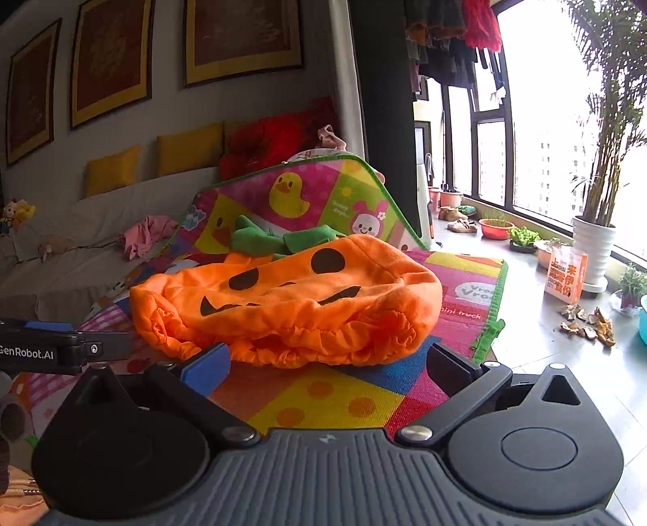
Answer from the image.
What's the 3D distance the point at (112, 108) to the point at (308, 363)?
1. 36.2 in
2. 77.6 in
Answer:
2
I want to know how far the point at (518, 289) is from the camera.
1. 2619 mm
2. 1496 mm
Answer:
2
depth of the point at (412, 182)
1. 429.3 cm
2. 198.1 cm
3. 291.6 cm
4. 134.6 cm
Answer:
4
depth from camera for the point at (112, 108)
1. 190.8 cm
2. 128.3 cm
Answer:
2
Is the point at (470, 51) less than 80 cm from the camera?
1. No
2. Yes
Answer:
1
